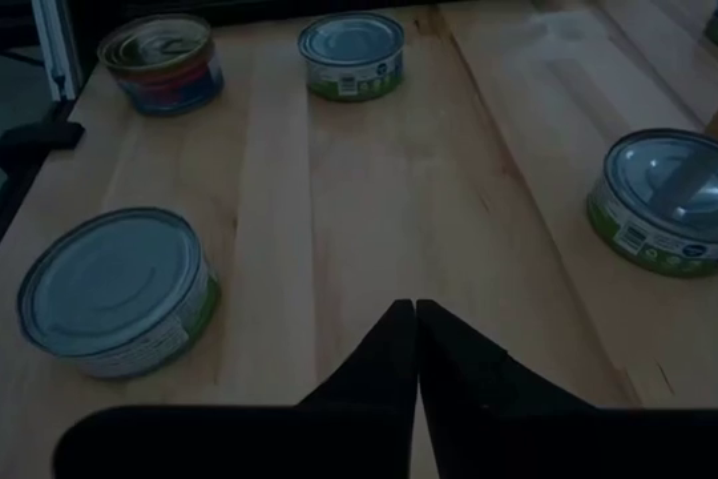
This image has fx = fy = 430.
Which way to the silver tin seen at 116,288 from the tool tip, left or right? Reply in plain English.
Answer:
For alignment with the silver tin seen at 116,288, the direction of travel is left.
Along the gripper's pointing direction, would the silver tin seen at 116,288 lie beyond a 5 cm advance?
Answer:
yes
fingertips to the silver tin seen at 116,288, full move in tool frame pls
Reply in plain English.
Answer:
Measured from the fingertips in the gripper frame, the silver tin seen at 116,288 lies 13.4 cm left, 3.6 cm down and 8.7 cm forward.
